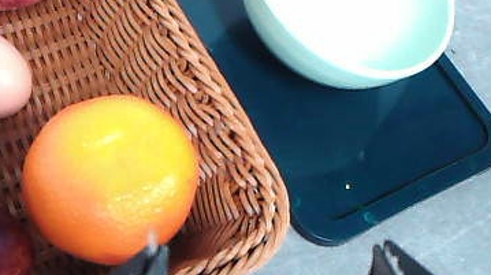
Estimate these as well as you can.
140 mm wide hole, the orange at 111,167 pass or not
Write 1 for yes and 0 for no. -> 1
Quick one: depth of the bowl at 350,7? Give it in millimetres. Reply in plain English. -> It's roughly 424 mm from the lens.
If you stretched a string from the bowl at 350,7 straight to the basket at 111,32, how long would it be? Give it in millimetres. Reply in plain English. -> 164 mm
